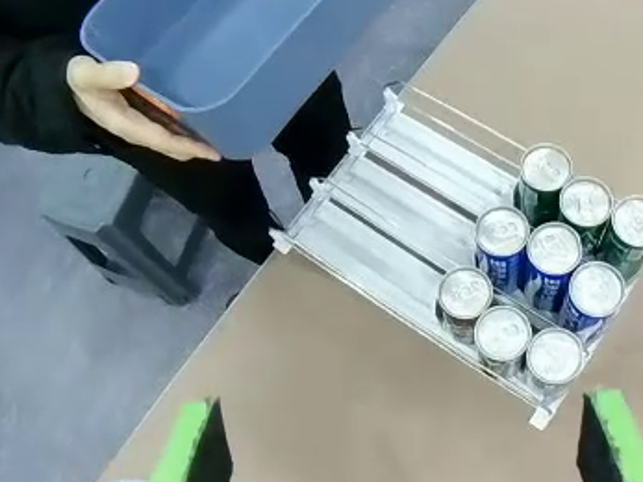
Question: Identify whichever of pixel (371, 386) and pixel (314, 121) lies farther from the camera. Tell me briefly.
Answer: Pixel (314, 121), I'd say.

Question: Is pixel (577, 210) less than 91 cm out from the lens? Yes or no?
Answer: Yes.

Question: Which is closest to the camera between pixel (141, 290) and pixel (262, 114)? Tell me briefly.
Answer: pixel (262, 114)

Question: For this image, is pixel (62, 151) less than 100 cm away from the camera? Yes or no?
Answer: Yes.

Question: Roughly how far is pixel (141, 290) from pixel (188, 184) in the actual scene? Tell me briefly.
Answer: Close to 94.7 cm.

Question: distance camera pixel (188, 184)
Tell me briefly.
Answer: 98.6 cm, roughly.

